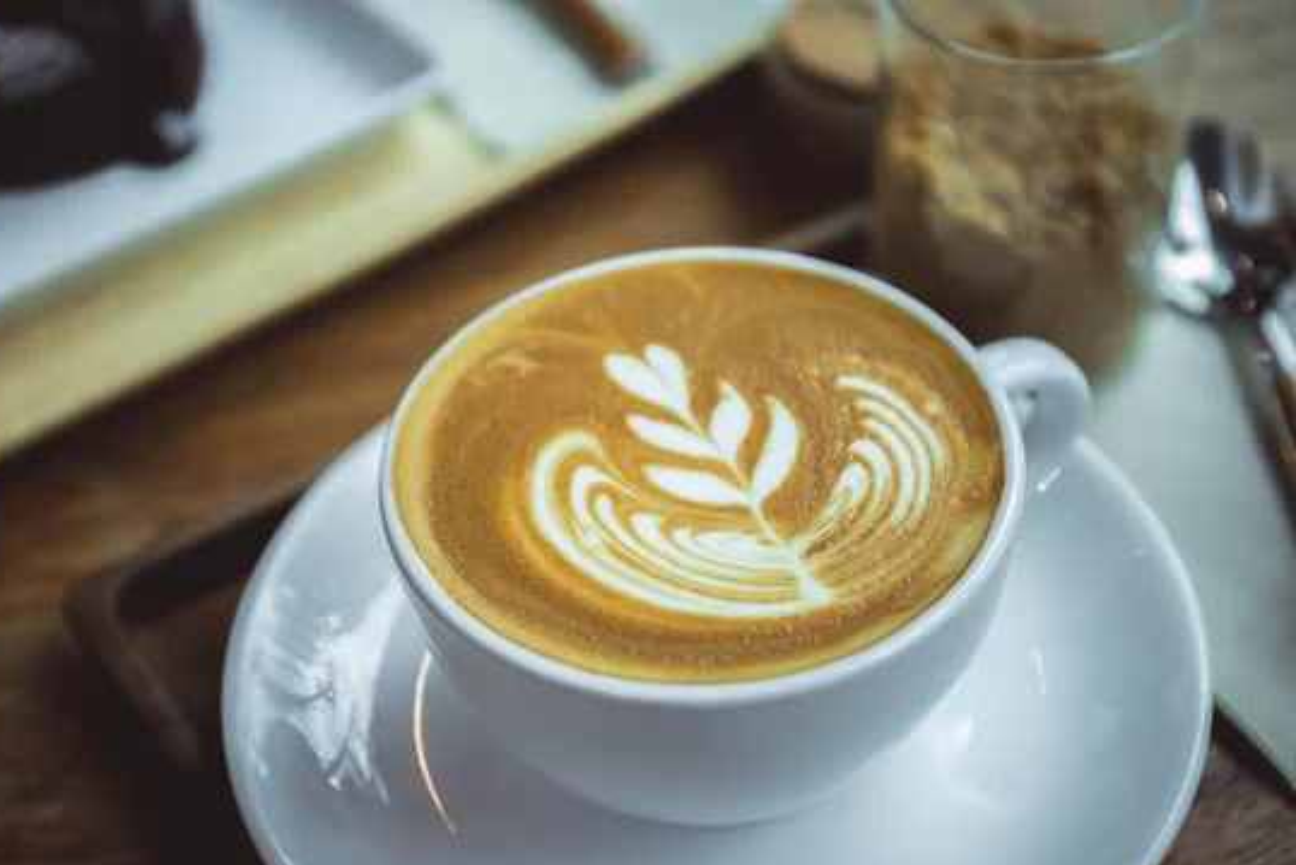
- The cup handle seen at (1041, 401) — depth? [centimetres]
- I'd estimate 39.1 cm.
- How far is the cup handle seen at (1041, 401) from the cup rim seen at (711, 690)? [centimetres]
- 9.0 cm
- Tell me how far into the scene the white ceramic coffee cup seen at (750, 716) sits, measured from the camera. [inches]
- Its depth is about 13.5 in.
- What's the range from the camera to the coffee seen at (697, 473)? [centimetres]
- I'd estimate 37.9 cm.
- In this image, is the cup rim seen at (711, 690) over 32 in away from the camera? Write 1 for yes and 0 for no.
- 0
